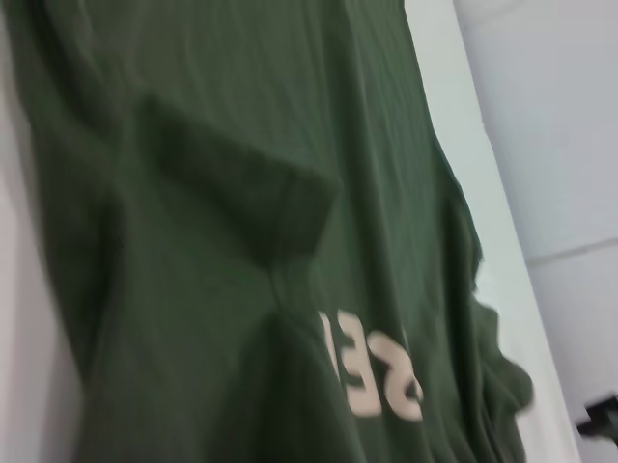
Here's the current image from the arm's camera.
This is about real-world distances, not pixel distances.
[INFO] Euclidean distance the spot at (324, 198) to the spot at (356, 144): 81 mm
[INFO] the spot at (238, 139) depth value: 285 mm
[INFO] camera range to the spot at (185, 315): 211 mm
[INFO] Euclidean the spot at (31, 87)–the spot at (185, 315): 91 mm
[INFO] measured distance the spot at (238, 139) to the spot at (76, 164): 112 mm
